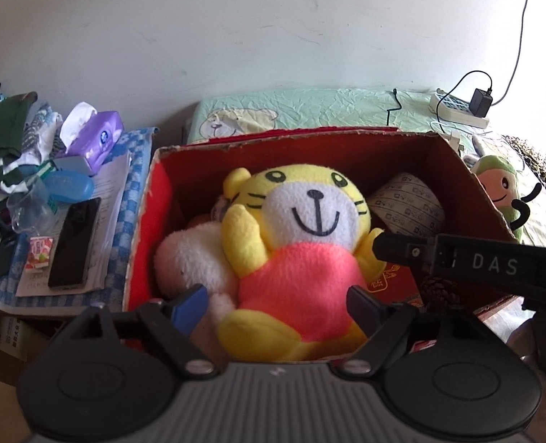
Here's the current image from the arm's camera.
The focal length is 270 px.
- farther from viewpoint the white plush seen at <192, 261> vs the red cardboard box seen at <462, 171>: The red cardboard box
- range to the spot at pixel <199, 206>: 0.28m
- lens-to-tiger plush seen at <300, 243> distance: 0.18m
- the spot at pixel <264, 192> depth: 0.20m
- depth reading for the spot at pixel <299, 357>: 0.14m
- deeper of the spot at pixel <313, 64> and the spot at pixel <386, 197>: The spot at pixel <313, 64>
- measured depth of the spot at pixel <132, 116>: 0.56m
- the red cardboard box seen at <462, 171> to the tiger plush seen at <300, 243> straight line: 0.18m
